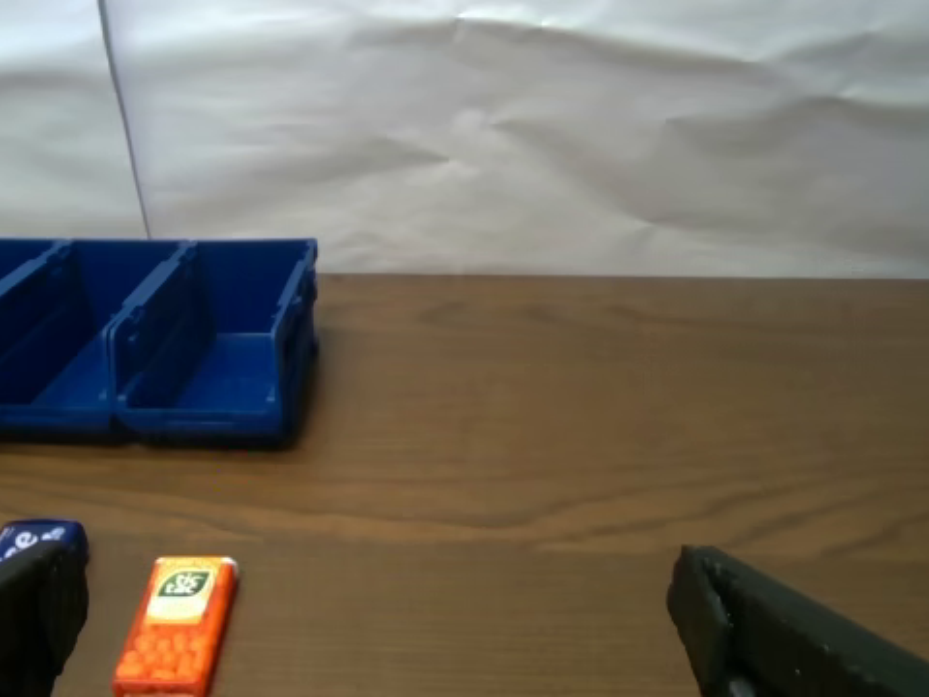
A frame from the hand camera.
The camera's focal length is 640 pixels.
how far forward along the gripper's pointing direction is the blue three-compartment tray at (49, 301) relative to the finger tips
No need to be exact.
Answer: It's 34cm.
Relative to the gripper, how far over to the left or right is the blue three-compartment tray at (49, 301)? No need to be exact.
Answer: Roughly 25cm left for the blue three-compartment tray at (49, 301).
